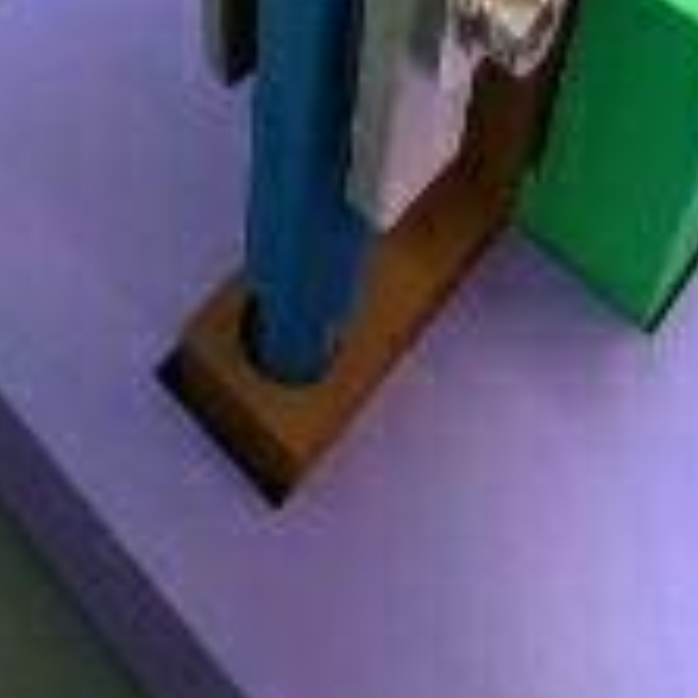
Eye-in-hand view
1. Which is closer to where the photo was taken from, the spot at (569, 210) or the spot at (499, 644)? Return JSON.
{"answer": "spot at (499, 644)"}
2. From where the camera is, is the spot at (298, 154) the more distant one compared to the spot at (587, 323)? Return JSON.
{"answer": false}
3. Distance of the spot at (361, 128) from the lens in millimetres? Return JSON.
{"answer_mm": 133}
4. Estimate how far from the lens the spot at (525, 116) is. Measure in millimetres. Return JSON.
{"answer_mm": 190}
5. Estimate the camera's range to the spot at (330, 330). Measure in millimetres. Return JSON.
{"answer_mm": 179}
